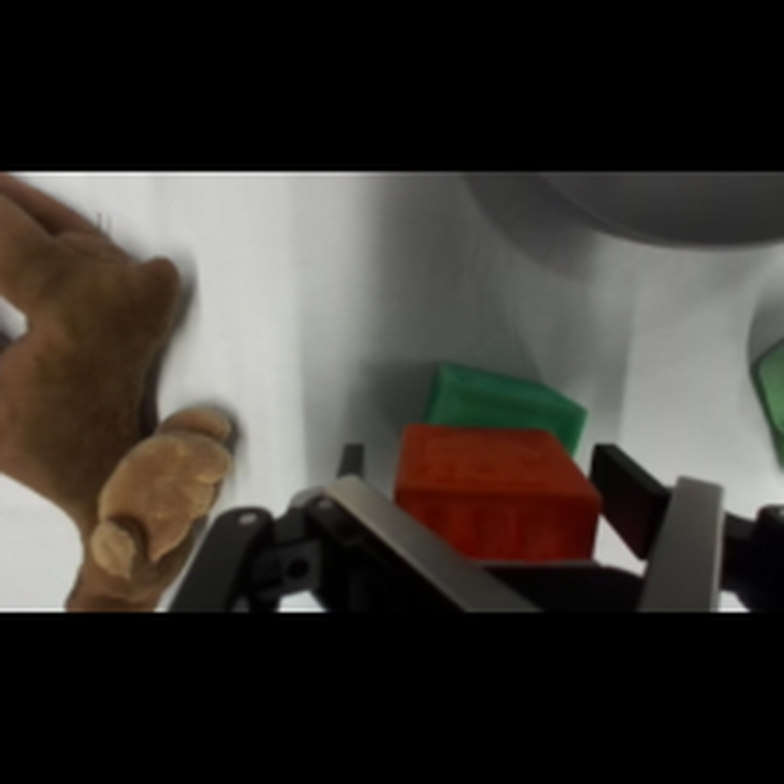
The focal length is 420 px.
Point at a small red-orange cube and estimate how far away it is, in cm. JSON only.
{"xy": [495, 495], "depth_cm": 11.3}
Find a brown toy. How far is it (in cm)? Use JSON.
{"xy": [71, 390], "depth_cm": 17.2}
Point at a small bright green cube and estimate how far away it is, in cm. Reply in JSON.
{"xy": [460, 397], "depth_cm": 16.2}
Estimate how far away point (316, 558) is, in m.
0.101
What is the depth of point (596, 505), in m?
0.113
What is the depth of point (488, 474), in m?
0.122
